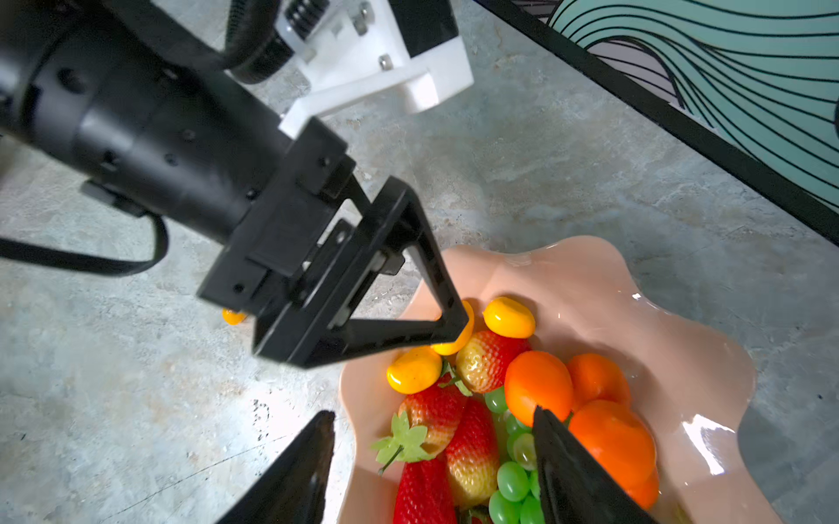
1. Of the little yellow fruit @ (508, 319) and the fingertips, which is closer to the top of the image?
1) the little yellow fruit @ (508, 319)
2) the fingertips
1)
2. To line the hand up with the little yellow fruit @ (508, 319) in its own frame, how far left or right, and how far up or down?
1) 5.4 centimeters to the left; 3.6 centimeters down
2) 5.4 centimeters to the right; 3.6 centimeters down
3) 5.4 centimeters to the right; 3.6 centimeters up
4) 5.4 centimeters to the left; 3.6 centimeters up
2)
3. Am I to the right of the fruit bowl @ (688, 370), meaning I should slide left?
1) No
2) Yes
1)
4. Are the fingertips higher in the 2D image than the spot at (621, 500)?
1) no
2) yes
2)
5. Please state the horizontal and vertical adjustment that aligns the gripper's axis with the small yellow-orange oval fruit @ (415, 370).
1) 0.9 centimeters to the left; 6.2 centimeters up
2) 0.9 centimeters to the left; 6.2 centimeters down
2)
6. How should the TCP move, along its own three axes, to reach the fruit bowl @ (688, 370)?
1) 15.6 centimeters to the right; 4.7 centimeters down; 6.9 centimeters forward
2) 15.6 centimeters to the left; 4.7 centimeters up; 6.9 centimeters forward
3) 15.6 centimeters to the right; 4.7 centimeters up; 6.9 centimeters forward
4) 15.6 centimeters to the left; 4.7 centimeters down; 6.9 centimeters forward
1)
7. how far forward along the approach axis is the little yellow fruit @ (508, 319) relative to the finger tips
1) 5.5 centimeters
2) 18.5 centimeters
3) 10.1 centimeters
3)
